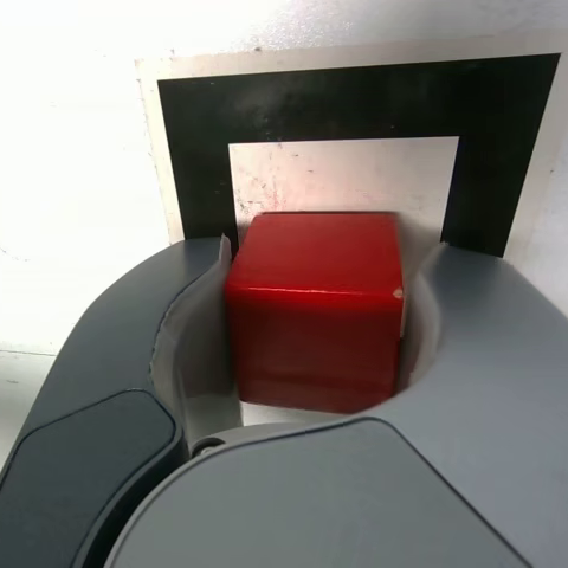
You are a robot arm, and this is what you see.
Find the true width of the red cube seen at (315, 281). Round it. 4 cm
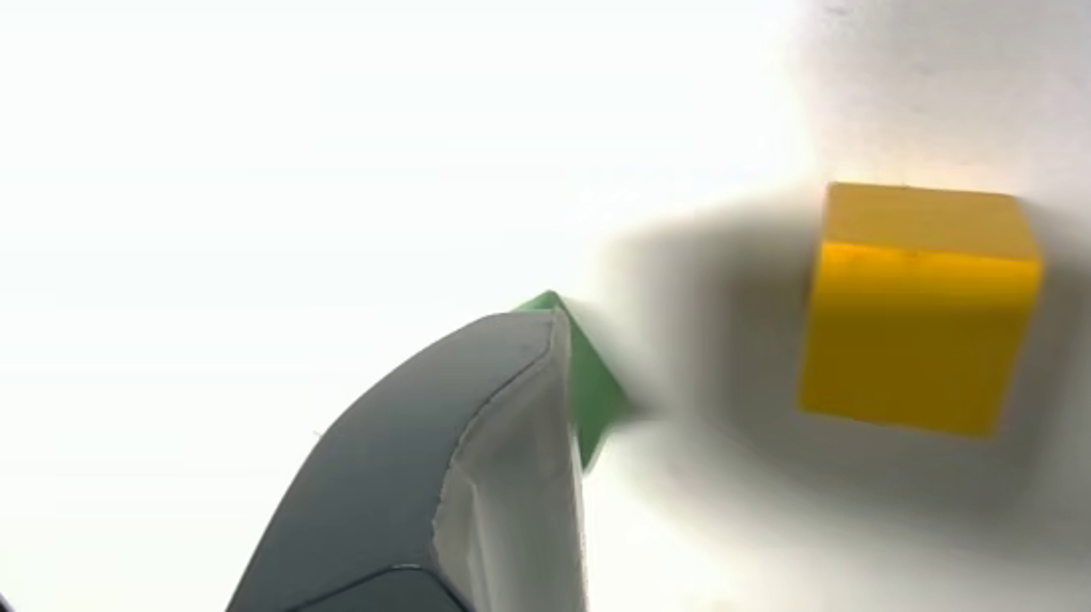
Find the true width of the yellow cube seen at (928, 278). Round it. 4 cm
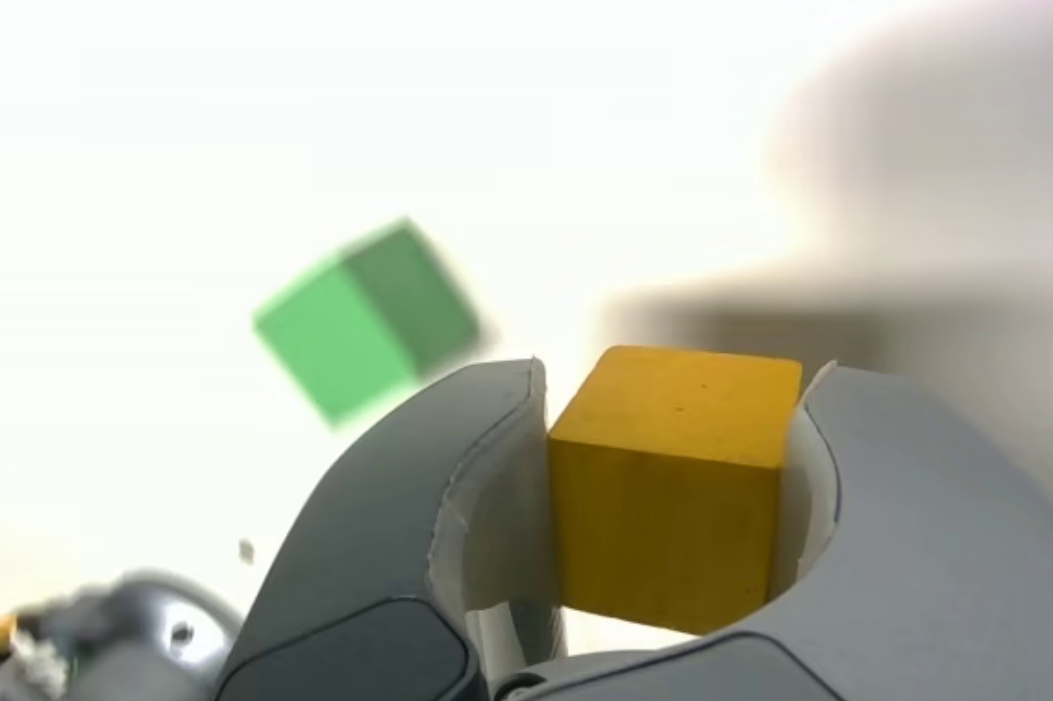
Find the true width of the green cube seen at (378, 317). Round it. 4 cm
